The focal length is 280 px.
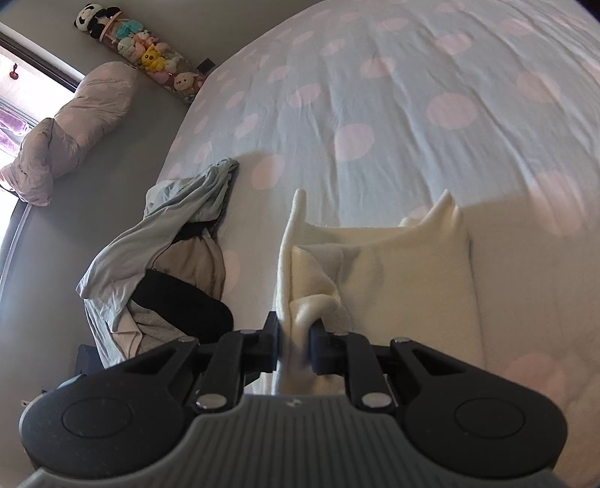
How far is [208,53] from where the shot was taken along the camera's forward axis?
5.136ft

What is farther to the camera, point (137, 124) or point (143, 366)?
point (137, 124)

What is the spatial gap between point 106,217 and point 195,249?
1.242m

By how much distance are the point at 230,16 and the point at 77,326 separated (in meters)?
2.025

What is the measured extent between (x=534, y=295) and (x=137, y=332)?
0.504m

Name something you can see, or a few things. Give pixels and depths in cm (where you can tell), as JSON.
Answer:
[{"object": "garment", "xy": [405, 277]}, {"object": "pillow", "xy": [75, 124], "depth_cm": 98.8}]

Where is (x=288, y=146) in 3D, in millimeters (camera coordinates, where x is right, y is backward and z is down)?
(-17, -424, -170)

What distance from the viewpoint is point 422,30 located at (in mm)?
357

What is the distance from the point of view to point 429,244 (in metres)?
0.214

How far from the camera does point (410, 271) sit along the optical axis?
0.706 ft

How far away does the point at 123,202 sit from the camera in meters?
1.367

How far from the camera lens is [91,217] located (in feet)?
3.891

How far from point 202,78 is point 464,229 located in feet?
6.910

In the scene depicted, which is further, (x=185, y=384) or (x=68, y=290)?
(x=68, y=290)

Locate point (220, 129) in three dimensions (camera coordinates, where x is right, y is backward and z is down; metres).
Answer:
(-0.190, -0.613, -0.301)

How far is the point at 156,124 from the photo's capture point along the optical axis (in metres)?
1.591

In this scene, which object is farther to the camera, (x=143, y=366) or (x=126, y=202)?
(x=126, y=202)

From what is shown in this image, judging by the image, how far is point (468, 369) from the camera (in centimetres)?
6.3
